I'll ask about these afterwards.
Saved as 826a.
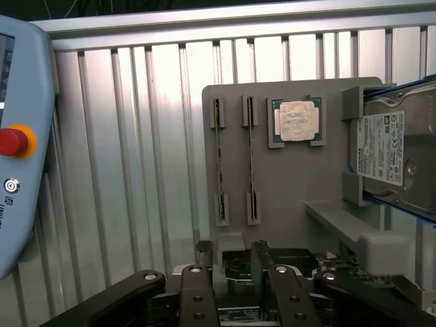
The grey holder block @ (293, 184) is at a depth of 32 centimetres.
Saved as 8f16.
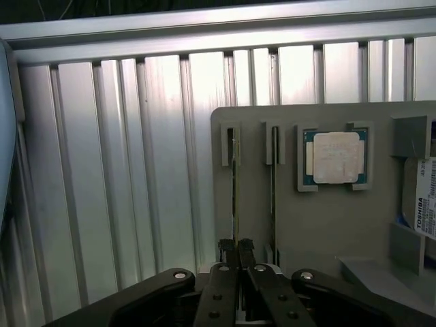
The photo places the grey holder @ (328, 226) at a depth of 25 centimetres.
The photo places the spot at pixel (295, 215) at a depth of 25 centimetres.
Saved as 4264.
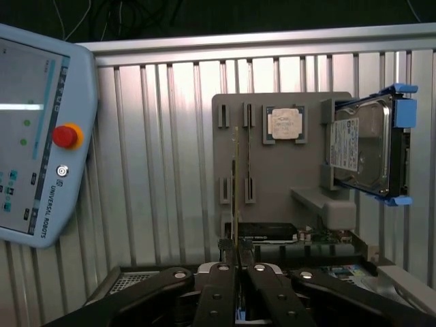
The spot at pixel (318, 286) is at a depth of 9 centimetres.
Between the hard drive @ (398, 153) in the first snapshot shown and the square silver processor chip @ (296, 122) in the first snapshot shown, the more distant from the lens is the square silver processor chip.
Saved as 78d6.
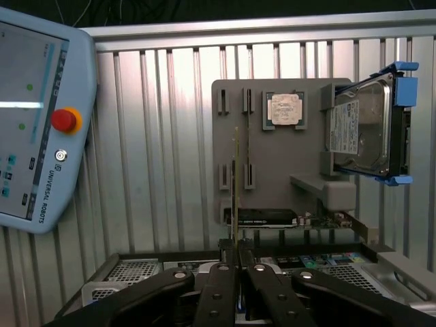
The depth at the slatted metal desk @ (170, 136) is 41 centimetres.
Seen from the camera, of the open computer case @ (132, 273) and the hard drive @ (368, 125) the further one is the open computer case.
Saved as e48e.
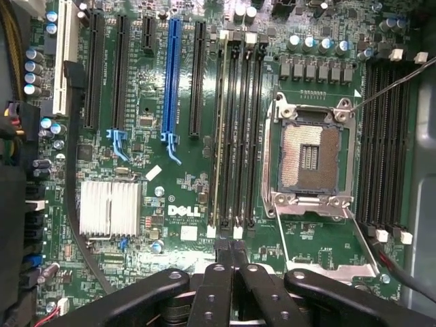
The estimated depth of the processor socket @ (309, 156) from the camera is 22 centimetres.
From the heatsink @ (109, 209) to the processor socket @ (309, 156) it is 17 centimetres.
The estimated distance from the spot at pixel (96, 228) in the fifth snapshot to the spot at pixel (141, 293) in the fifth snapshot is 14 centimetres.
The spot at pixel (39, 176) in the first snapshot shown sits 30 centimetres from the camera.
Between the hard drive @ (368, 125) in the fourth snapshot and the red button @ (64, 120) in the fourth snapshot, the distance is 37 centimetres.
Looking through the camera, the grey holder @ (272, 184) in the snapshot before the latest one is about 41 centimetres away.
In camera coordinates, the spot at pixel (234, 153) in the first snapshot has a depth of 32 centimetres.
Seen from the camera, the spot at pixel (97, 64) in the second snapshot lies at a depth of 25 centimetres.
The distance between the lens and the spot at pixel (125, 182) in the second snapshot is 25 centimetres.
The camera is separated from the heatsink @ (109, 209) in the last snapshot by 21 centimetres.
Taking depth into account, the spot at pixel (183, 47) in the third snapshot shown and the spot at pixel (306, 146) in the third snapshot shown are 24 centimetres apart.
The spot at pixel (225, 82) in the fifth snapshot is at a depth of 22 centimetres.
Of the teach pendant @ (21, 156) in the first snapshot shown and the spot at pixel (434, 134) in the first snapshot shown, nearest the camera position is the spot at pixel (434, 134) in the first snapshot shown.
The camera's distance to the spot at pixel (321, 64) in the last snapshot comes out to 22 centimetres.
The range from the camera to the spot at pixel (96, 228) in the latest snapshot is 21 centimetres.
